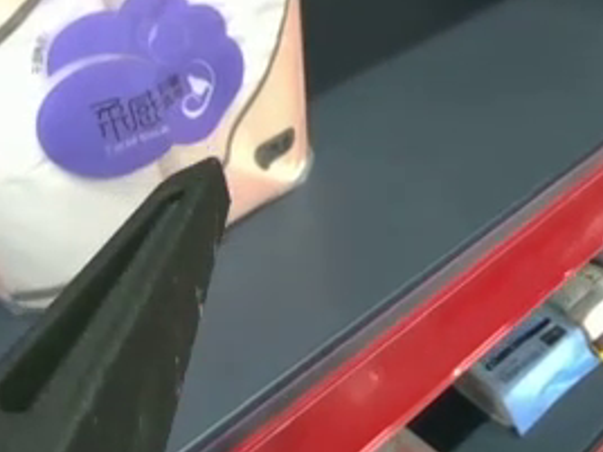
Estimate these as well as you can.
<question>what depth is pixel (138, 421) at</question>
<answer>101 mm or so.</answer>
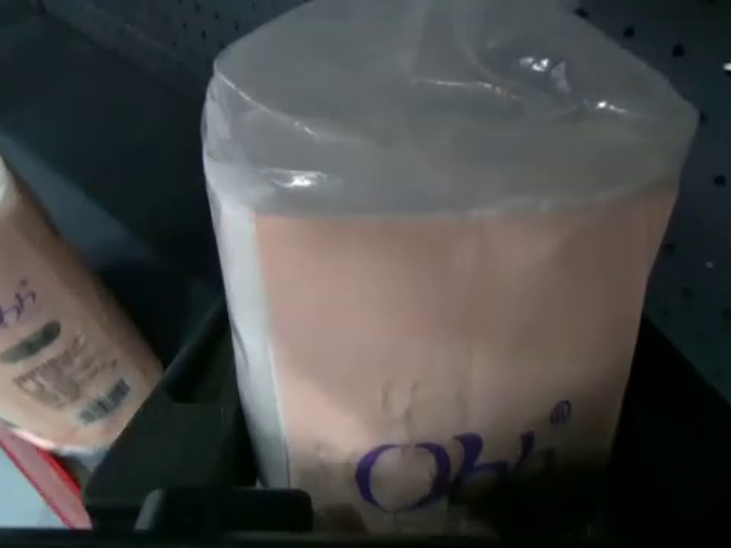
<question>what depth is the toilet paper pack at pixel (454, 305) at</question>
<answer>64 mm or so.</answer>
